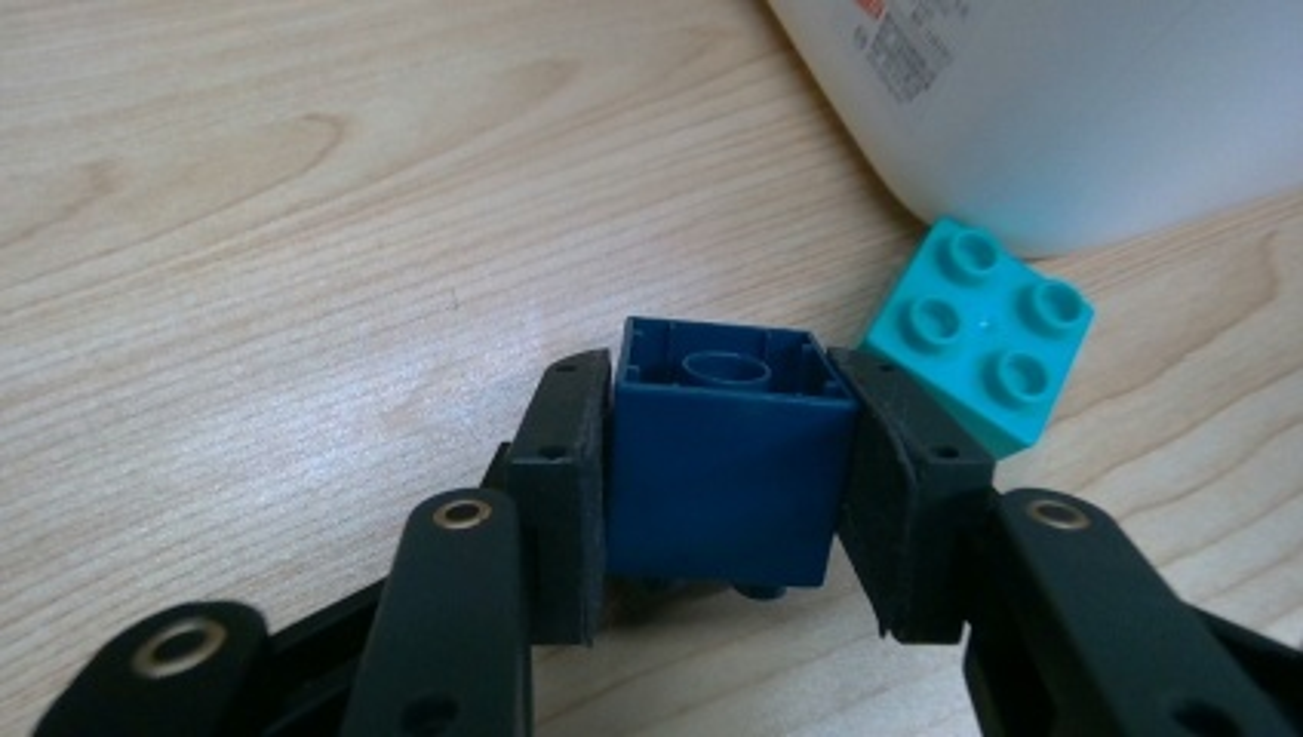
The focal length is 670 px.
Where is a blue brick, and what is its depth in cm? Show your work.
Position in the image: (978, 327)
Edges: (895, 285), (1062, 388)
Apparent size = √((1062 − 895)² + (388 − 285)²) = 196 px
Real size ≈ 3.2 cm
Depth = focal length × real size / apparent size = 670 × 3.2 / 196 = 10.9 cm
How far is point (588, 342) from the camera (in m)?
0.123
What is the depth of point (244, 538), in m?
0.104
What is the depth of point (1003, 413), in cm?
10.7
